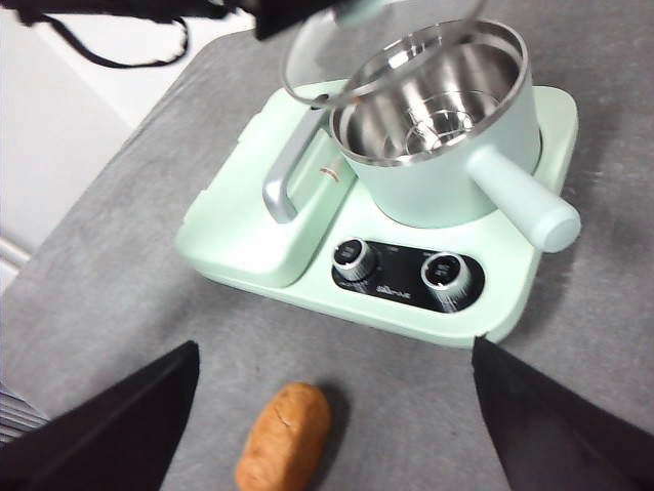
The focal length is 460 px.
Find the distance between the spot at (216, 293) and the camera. 21.5 inches, roughly.
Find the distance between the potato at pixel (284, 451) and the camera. 13.5 inches, roughly.
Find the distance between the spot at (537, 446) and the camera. 3.5 inches, roughly.
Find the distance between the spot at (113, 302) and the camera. 24.8 inches, roughly.
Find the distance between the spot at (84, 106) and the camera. 55.4 inches, roughly.
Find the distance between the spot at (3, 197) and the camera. 50.0 inches, roughly.
